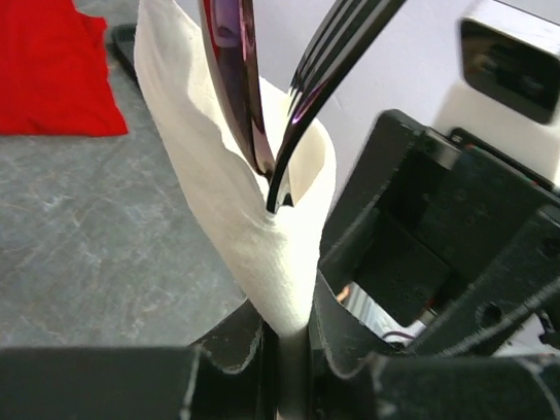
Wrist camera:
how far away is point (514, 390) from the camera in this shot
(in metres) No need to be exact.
~0.03 m.
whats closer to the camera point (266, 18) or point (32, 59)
Point (32, 59).
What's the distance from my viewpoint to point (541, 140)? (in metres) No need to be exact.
~0.15 m.
